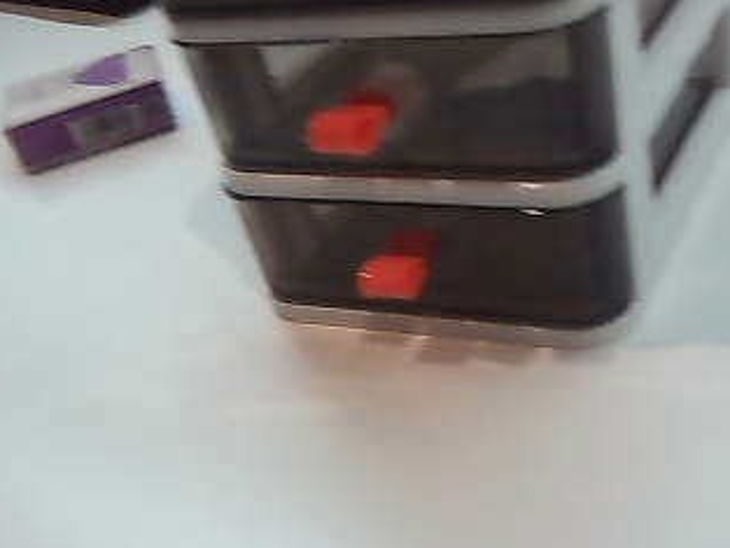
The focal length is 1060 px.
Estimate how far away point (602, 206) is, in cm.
28.6
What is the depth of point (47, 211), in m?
0.46
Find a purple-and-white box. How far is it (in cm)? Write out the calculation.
Position in the image: (64, 117)
Endpoints: (5, 134), (161, 84)
Size in pixels = sqrt((161 - 5)^2 + (134 - 84)^2) = 164 px
Physical size: about 7.3 cm
Distance = focal length * physical size / size in pixels = 1060 * 7.3 / 164 = 47.2 cm
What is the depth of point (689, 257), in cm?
33.5
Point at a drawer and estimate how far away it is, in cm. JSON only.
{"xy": [551, 269], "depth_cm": 30.2}
